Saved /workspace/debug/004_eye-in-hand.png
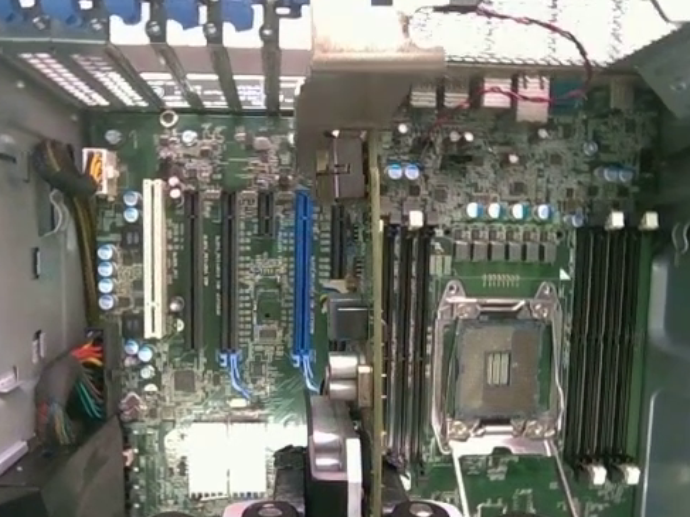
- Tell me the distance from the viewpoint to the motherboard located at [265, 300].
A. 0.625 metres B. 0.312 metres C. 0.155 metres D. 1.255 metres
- B
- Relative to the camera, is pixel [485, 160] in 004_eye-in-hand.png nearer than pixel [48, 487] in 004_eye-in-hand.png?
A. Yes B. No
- B
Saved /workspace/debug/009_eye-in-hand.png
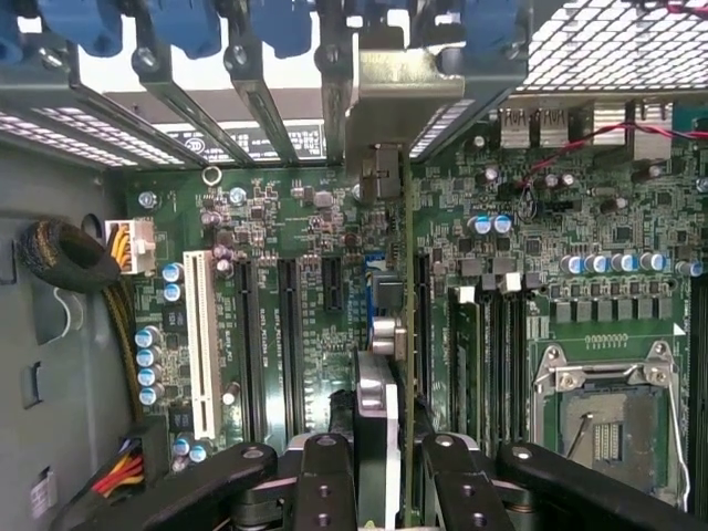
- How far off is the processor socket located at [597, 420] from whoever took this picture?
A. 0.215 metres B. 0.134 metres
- A
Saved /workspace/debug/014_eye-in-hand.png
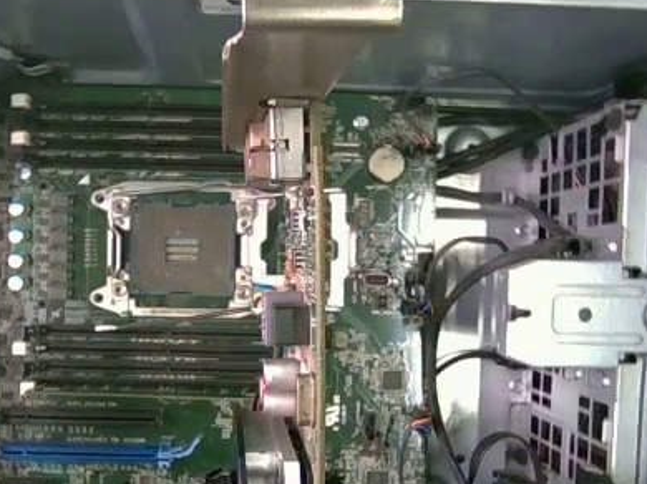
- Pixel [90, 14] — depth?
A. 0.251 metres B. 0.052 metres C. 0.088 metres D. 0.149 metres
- A
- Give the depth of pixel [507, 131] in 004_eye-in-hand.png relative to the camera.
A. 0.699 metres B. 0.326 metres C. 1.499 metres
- B
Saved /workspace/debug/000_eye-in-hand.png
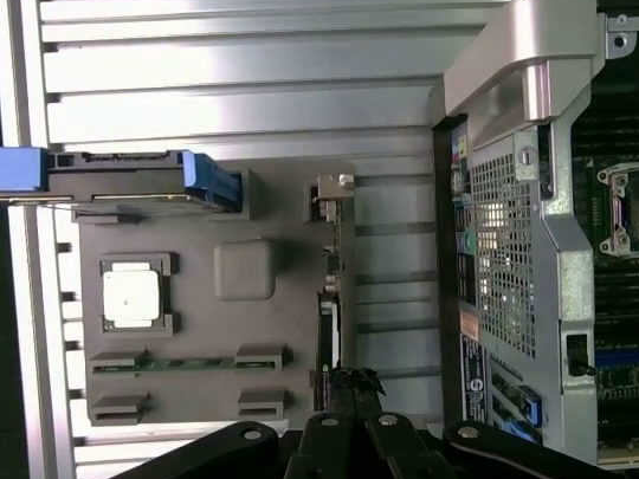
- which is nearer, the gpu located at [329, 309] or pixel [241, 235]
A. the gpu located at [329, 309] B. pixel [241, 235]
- A
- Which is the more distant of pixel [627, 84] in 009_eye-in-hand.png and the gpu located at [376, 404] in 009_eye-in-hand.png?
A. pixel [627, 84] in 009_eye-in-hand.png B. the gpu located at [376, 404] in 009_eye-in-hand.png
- A
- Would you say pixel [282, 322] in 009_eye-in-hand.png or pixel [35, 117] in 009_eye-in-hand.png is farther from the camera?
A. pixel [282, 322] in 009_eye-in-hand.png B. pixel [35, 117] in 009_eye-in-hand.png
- A
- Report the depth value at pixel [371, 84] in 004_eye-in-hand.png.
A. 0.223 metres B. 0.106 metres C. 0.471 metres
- B
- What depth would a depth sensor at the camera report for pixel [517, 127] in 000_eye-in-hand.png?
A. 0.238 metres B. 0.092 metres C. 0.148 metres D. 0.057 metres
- A
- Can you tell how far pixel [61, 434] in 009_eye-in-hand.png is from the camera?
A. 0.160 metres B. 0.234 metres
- A
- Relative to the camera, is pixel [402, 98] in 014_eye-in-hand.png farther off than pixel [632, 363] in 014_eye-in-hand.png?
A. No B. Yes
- B
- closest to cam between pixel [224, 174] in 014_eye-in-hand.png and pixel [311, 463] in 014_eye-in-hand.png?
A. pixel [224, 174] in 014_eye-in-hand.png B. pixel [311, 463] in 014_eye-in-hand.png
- B
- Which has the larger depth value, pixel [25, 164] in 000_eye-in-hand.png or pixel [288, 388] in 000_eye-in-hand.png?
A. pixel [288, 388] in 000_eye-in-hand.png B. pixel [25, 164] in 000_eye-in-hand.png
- A
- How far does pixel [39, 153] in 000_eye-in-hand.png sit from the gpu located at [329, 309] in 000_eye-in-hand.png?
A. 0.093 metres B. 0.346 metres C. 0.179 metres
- C
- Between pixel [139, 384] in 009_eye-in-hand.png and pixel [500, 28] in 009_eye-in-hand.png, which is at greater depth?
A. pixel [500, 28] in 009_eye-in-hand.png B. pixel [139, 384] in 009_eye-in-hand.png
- B
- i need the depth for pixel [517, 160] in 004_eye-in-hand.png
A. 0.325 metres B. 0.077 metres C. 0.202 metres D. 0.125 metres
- A
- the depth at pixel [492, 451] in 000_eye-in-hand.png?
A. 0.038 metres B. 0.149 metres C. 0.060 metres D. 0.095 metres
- D
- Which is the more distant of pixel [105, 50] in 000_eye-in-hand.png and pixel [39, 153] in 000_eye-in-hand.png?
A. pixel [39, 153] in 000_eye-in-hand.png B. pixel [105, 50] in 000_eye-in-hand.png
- B
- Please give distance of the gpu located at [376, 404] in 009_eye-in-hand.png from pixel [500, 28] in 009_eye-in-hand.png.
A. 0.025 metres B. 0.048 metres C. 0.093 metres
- C
